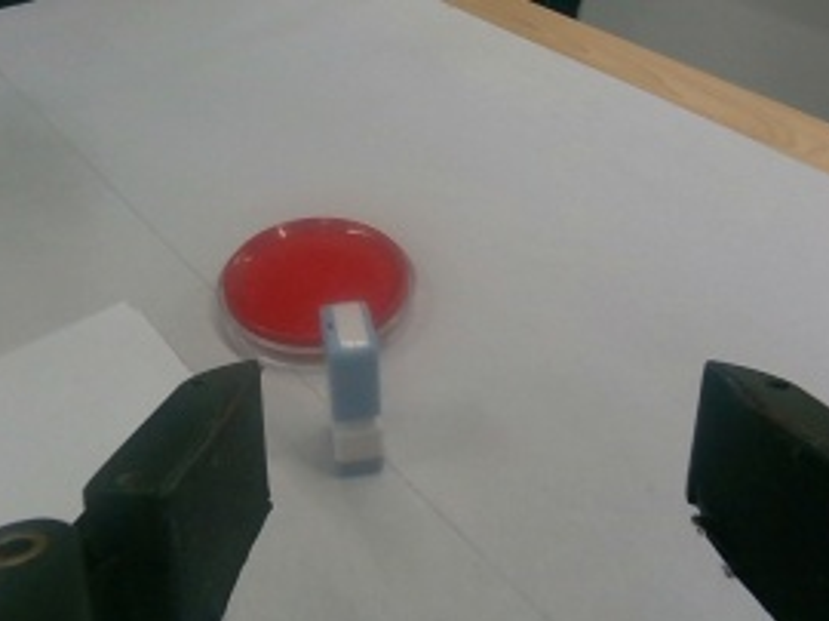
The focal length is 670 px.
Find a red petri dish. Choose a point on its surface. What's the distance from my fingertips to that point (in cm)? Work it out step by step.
Where the fingertips would meet: at (472, 407), depth ~ 11.2 cm
Red petri dish: at (317, 262), depth ~ 28.1 cm
Forward = object depth - fingertip depth = 28.1 - 11.2 = 16.9 cm
Right of the fingertips ~ -5.1 cm
Down from the fingertips ~ -5.1 cm
Total distance = sqrt(forward**2 + right**2 + down**2) = sqrt(16.9**2 + (-5.1)**2 + (-5.1)**2) = 18.4 cm
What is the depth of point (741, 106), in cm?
44.8
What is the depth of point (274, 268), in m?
0.28
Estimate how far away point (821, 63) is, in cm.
139.9
